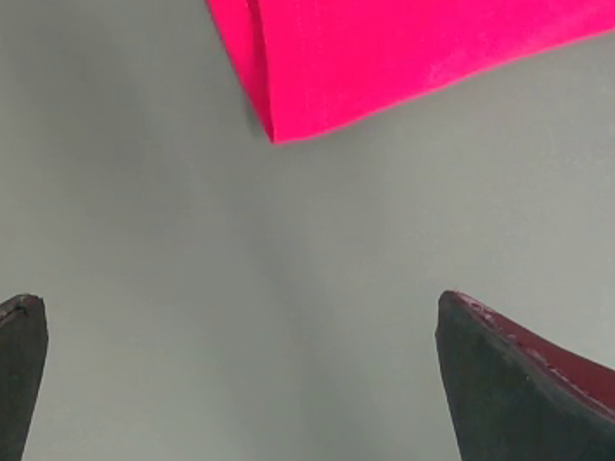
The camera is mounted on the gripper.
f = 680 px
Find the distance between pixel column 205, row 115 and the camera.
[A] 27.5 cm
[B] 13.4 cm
A
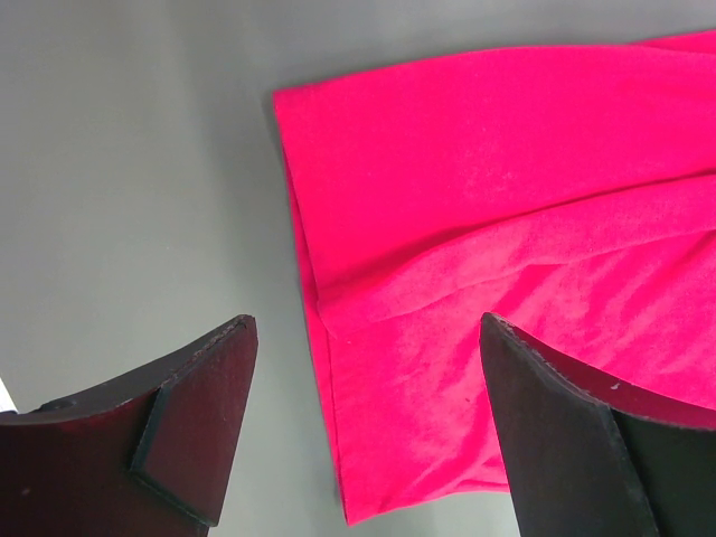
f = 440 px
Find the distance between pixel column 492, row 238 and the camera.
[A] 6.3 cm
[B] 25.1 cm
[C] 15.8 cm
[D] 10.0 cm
B
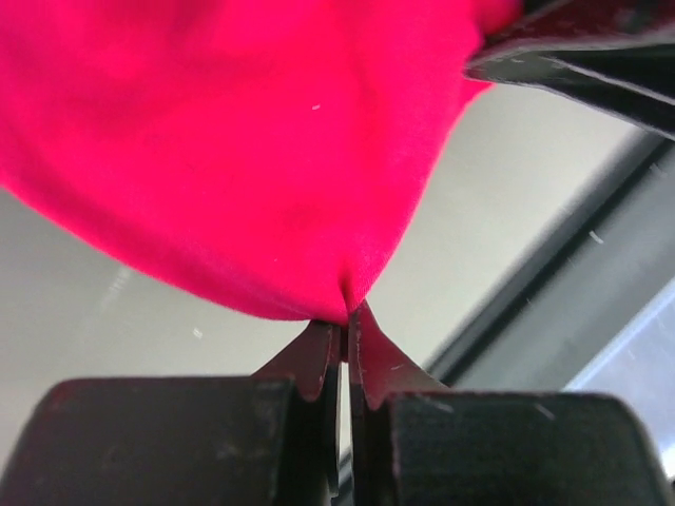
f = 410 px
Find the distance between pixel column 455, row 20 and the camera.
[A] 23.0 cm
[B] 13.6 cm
B
